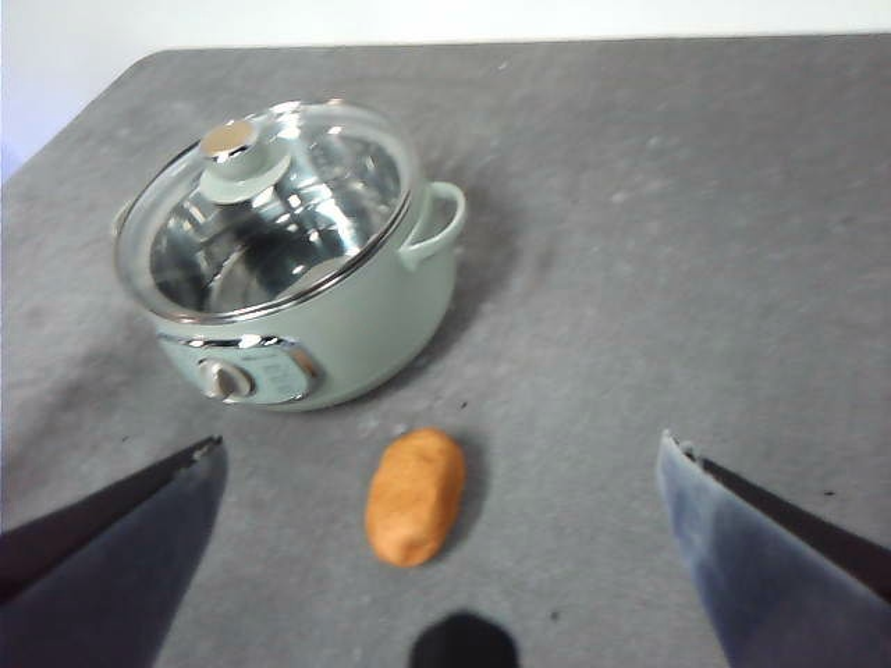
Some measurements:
If this image were projected onto a thin screen and watched from behind the screen, would the knob at pixel [224, 382] appear to the left or right of the potato at pixel [415, 490]? right
Suppose the knob at pixel [224, 382] was the goal and the gripper had been traveling to the left as the camera sees it. Has it stopped short or overshot? stopped short
With y measured upward from the image's bottom edge, which of the potato at pixel [415, 490] or the knob at pixel [224, 382] comes first when sorting by y descending? the knob
